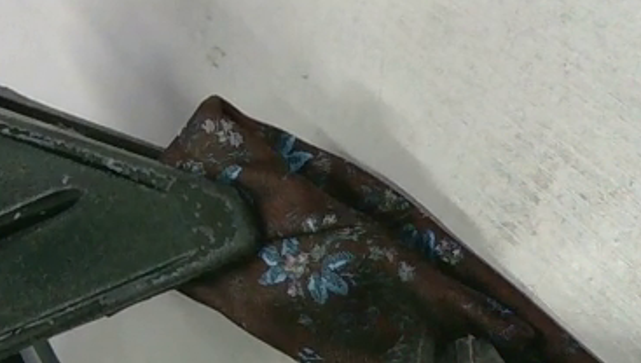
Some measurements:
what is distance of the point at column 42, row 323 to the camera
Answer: 6.2 in
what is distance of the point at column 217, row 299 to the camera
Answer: 6.4 in
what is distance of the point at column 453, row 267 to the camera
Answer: 6.2 in
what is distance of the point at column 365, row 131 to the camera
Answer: 7.3 in
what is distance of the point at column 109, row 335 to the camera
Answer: 10.7 in
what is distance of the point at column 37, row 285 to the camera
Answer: 6.3 in
